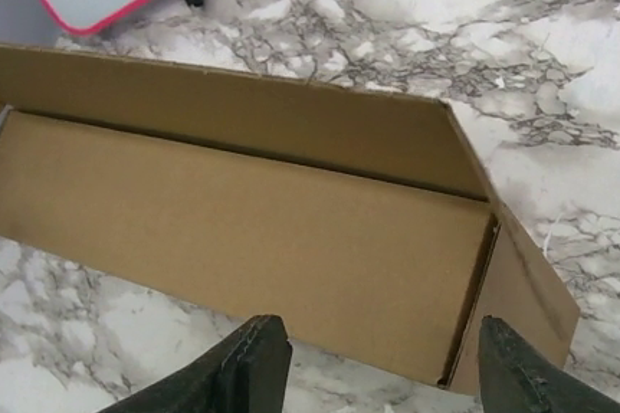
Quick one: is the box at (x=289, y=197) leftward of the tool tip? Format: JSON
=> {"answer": true}
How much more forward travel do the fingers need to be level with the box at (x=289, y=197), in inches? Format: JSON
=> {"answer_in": 3.1}
